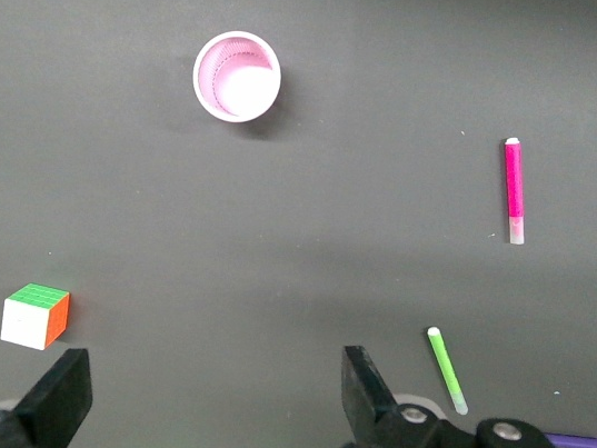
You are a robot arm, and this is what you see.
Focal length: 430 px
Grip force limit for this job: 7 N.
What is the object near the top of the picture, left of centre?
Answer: A pink and white cup
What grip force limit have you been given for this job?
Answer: The grip force limit for this job is 7 N.
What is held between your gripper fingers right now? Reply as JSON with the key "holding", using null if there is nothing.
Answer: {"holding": null}
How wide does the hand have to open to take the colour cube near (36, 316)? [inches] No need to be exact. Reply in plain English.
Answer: Something like 3 inches.
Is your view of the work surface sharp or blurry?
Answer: Fairly sharp
